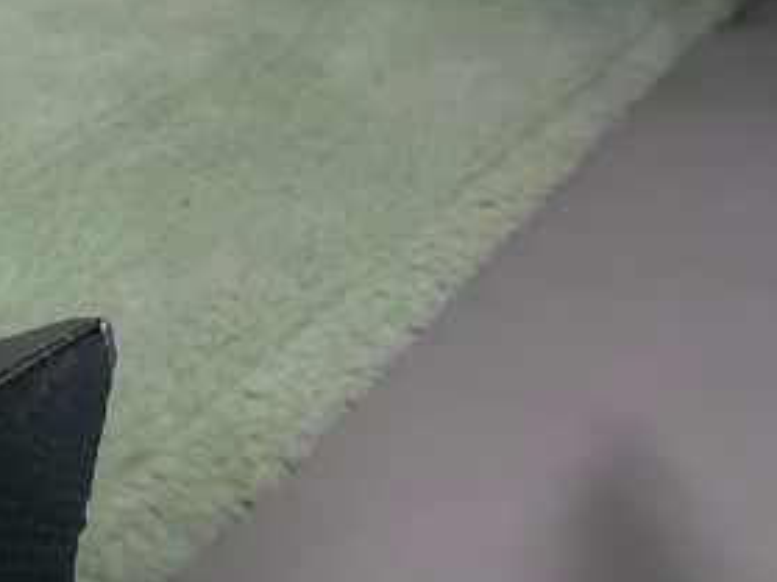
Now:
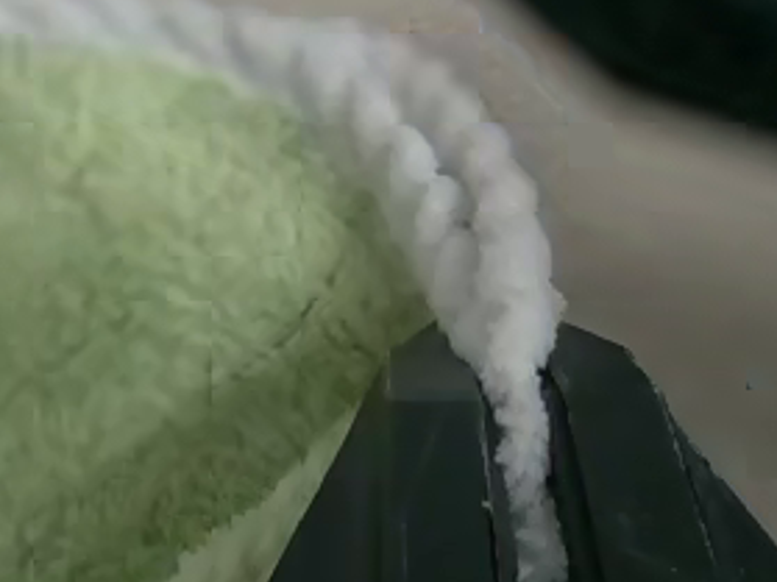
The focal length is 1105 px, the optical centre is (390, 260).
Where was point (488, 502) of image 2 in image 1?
on the gripper
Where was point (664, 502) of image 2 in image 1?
on the gripper
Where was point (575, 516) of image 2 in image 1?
on the gripper
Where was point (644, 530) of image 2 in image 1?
on the gripper
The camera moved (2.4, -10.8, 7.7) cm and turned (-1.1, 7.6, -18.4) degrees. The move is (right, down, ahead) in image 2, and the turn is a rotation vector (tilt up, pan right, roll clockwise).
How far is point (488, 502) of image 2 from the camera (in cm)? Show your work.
In image 1: it moves with the camera, so can't triangulate
Depth by eye ≈ 6.7 cm
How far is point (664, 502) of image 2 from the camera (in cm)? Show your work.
In image 1: it moves with the camera, so can't triangulate
Depth by eye ≈ 6.9 cm
